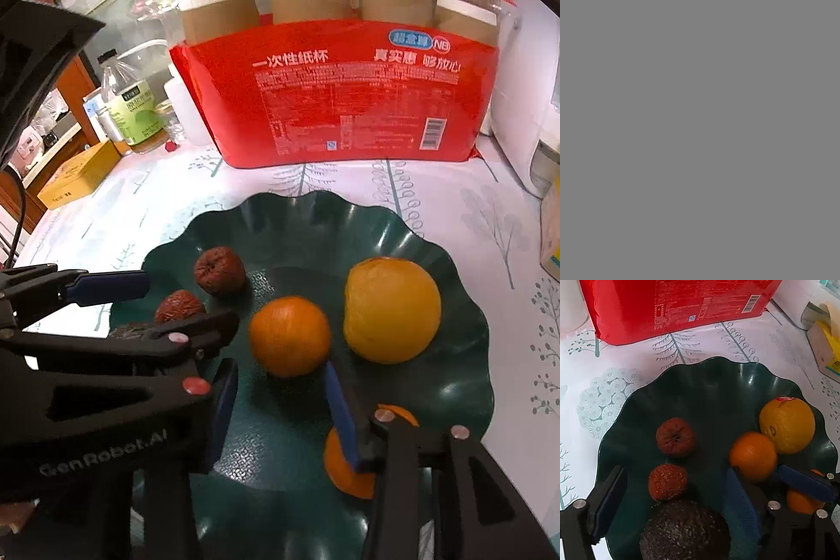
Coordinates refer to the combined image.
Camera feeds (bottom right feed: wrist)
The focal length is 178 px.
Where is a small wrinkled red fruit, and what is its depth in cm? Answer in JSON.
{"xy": [667, 482], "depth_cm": 11.8}
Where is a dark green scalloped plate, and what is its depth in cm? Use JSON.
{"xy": [705, 366], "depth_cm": 16.6}
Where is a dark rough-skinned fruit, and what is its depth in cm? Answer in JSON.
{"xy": [684, 543], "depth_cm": 7.9}
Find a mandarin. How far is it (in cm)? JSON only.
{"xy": [752, 456], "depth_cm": 12.2}
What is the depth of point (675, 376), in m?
0.16
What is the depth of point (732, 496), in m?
0.10
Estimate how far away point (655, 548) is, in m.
0.08
